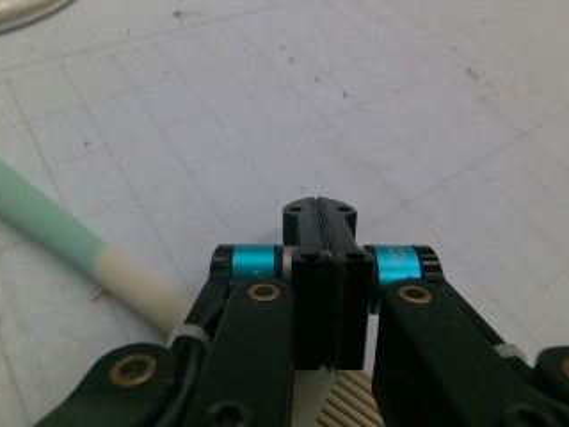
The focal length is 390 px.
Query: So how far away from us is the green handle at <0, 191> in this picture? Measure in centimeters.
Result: 11.7 centimeters.
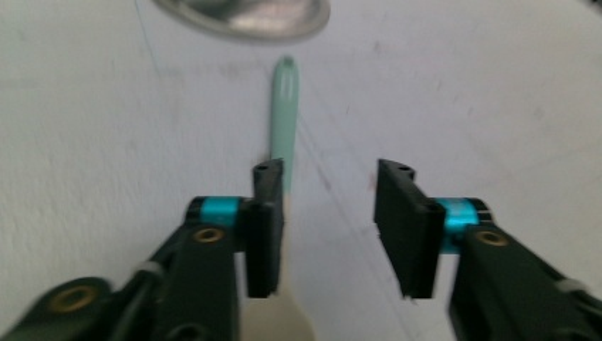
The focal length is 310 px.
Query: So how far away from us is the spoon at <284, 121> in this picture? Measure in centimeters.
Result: 18.0 centimeters.
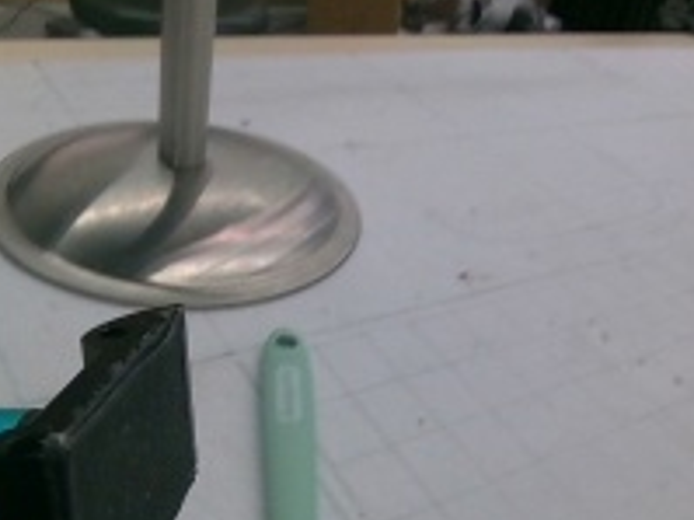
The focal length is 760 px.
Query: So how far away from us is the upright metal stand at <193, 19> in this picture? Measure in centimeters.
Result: 27.3 centimeters.
